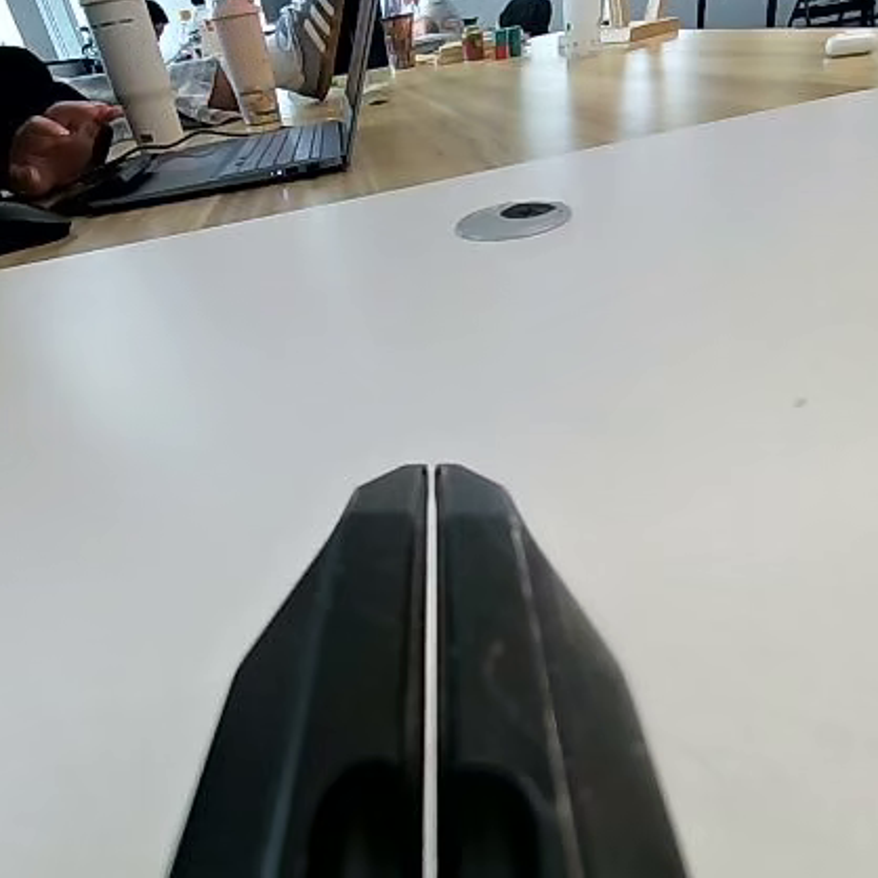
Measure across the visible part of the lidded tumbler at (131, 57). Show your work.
True size ≈ 7.1 cm
Edge pixels: (104, 64), (159, 50)
Size in the image = sqrt((159 - 104)^2 + (64 - 50)^2) = 57 px
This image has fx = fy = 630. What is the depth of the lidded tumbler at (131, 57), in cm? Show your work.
Depth = focal length * true size / size in the image = 630 * 7.1 / 57 = 78.5 cm
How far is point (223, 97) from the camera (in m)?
1.063
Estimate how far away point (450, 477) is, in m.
0.086
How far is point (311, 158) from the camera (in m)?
0.569
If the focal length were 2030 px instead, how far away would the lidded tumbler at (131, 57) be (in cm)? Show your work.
Depth = focal length * true size / size in the image = 2030 * 7.1 / 57 = 252.9 cm
